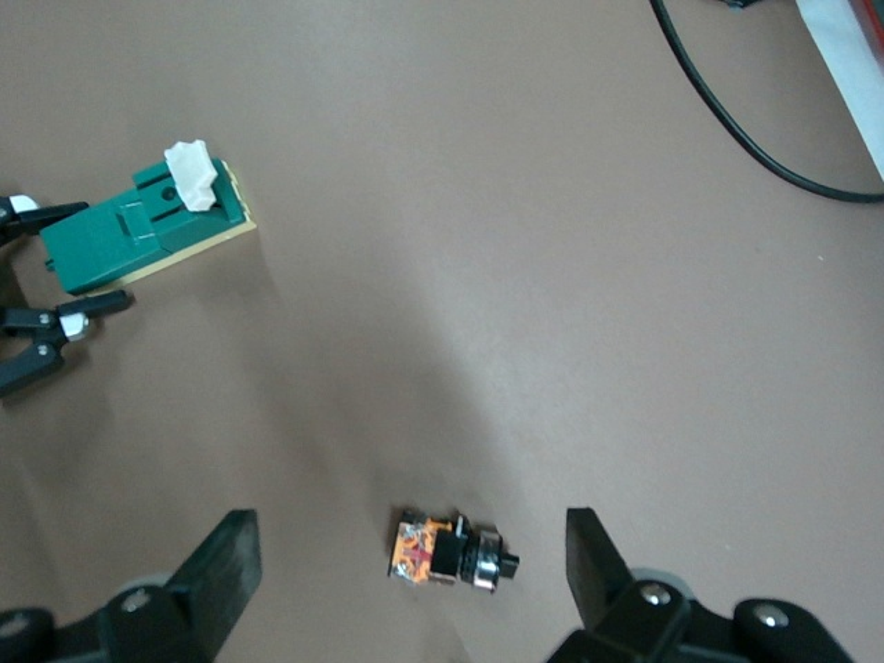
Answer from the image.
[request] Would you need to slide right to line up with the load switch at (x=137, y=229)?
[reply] no
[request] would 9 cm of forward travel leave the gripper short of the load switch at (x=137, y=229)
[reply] yes
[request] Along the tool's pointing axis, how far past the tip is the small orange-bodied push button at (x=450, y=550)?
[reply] 14.7 cm in the pointing direction.
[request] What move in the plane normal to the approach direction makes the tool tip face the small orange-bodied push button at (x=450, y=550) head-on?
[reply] You'd go 1.5 cm right and 8.8 cm down.
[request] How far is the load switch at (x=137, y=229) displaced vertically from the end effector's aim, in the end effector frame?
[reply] Roughly 10.4 cm up.
